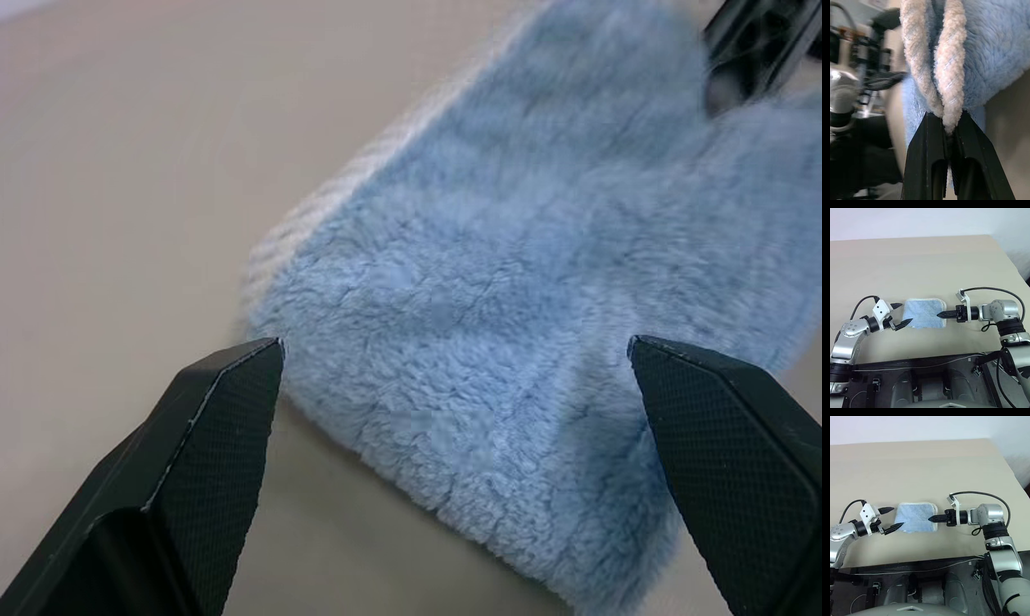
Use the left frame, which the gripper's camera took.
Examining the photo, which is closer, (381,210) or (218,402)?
(218,402)

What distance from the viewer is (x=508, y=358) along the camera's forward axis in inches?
4.23

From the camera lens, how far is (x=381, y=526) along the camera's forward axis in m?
0.099

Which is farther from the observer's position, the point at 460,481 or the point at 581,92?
the point at 581,92

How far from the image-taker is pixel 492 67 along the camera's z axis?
0.132 m

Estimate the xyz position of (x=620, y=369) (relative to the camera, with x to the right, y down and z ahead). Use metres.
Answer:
(0.043, 0.012, 0.103)

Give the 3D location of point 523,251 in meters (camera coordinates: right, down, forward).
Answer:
(0.025, -0.014, 0.115)

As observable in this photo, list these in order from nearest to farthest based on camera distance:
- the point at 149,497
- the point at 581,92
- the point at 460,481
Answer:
the point at 149,497
the point at 460,481
the point at 581,92

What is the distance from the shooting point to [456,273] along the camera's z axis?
0.358 feet

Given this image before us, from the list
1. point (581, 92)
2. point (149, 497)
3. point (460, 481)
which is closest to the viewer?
point (149, 497)

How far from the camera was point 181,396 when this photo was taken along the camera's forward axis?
7.0 cm

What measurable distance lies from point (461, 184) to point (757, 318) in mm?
70

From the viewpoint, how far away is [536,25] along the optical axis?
135mm

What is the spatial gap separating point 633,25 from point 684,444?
0.115 meters

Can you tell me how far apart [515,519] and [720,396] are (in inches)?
1.70

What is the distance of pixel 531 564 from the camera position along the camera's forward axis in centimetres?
9.3

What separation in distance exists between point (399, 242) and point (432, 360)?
27 millimetres

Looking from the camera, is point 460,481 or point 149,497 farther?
point 460,481

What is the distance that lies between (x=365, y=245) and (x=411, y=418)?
0.038 meters

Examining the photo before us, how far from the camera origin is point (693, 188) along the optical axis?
121mm

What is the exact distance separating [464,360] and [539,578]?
43mm

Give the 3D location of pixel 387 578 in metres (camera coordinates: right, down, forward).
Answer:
(-0.004, 0.050, 0.094)

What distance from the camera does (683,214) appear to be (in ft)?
0.389
